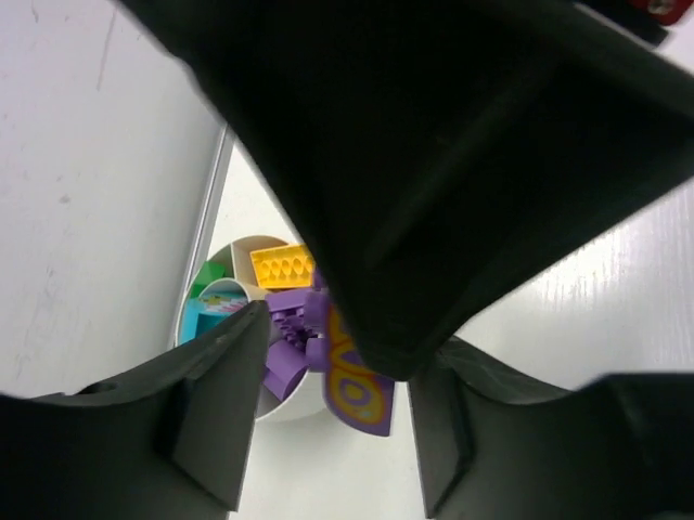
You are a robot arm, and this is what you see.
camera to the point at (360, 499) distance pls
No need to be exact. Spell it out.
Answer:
thirteen inches
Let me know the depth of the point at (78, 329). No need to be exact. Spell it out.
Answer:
eighteen inches
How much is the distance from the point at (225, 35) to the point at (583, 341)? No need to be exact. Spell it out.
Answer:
twelve inches
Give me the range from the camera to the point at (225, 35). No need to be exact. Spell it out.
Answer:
two inches
